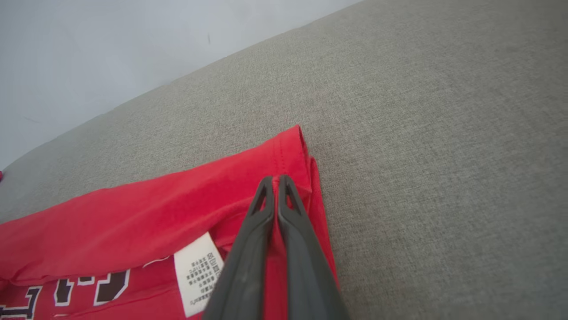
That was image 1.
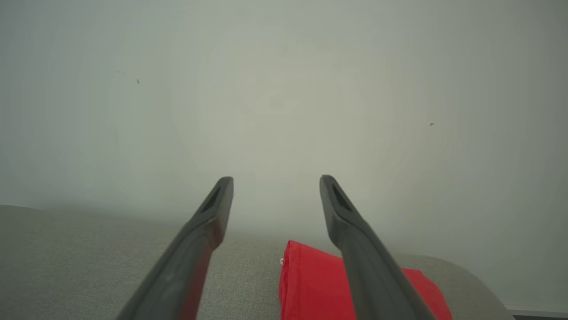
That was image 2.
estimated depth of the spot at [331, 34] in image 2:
33.8 centimeters
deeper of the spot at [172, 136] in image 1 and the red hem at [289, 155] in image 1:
The spot at [172, 136] in image 1
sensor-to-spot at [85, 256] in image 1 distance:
15.6 centimeters
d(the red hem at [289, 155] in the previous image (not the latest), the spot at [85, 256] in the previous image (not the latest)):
16.9 centimeters
